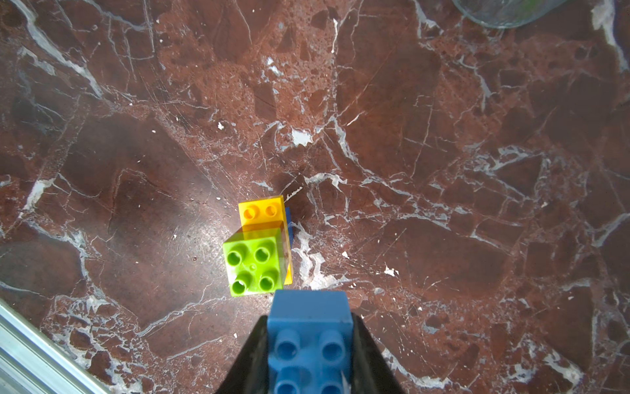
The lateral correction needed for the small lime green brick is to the left.
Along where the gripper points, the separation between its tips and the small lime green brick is 1.6 inches.
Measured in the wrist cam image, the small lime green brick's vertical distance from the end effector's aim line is 0.2 inches up.
